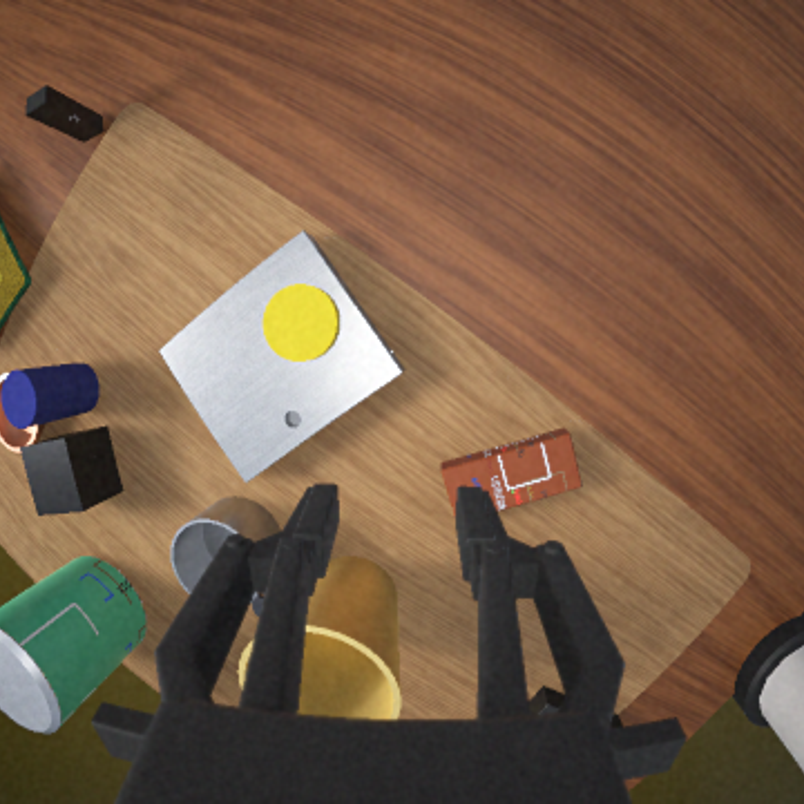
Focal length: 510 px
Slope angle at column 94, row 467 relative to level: 90°
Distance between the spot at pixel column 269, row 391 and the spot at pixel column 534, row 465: 13.6cm
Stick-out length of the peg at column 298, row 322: 0.9cm
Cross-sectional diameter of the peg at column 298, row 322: 3.7cm
